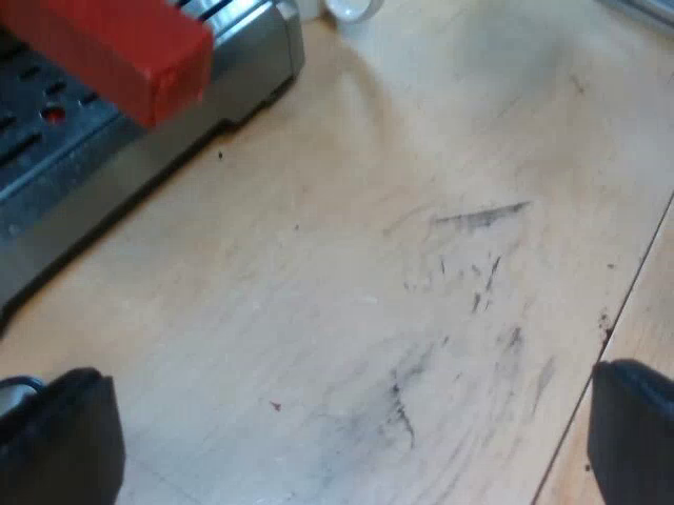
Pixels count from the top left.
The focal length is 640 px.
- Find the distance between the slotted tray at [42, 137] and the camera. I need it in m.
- 0.283 m
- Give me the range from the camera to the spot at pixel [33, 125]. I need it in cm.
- 28.5 cm
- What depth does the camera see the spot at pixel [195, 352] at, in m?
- 0.302 m
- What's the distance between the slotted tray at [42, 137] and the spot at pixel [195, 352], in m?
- 0.117 m
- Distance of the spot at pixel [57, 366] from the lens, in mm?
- 287 mm
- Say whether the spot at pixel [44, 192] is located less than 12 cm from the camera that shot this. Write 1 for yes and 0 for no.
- 0
